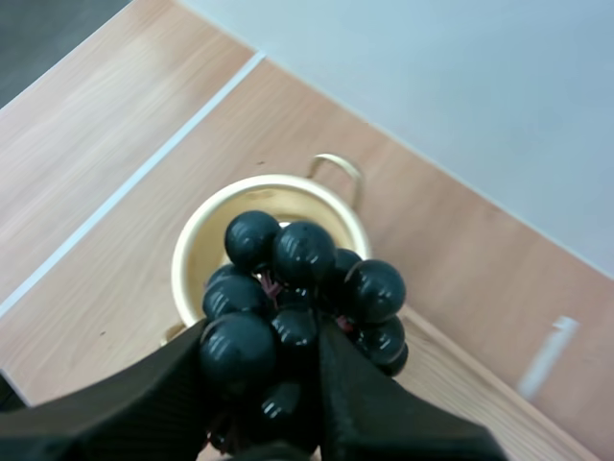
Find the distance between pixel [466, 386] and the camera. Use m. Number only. 0.325
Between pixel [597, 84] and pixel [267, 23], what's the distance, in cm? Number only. 33.0
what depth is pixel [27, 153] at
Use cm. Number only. 45.3
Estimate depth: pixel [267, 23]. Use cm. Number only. 41.9
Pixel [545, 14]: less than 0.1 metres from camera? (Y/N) N.
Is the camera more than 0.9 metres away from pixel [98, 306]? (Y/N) N.
